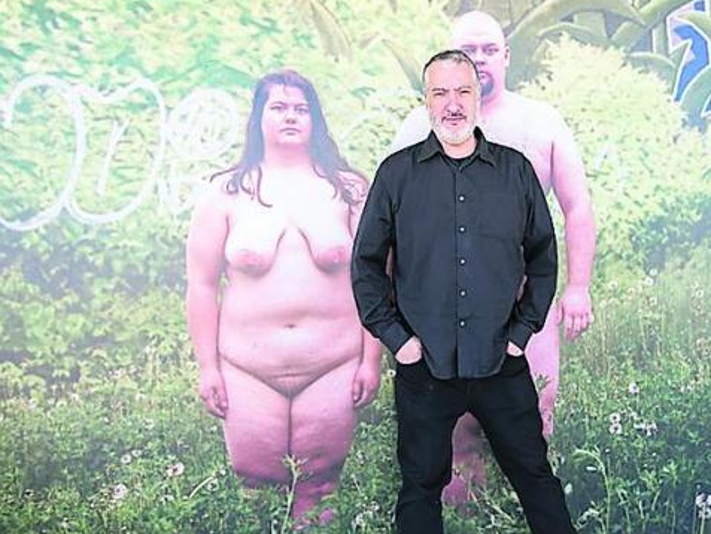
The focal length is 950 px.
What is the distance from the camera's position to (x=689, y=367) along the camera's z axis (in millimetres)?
3384

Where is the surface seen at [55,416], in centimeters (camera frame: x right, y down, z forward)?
(-96, 48, 320)

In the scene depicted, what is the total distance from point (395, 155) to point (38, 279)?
3.98 ft

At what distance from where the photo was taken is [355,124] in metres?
3.21

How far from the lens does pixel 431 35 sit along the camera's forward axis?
10.6 ft

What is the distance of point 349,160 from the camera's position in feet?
10.6

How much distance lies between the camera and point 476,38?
3.24 m

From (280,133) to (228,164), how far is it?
199mm

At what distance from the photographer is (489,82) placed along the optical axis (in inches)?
129

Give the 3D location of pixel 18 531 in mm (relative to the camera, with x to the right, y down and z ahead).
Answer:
(-1079, 855, 3215)

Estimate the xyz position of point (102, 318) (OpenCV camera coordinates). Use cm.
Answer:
(-81, 17, 319)

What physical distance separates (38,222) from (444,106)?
53.5 inches

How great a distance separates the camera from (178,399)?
3222 mm

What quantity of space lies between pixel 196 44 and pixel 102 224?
0.66 m

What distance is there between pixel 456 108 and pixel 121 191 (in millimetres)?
1133

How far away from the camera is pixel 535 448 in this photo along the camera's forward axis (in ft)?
9.63

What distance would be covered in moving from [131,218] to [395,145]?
895mm

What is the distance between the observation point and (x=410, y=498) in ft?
9.59
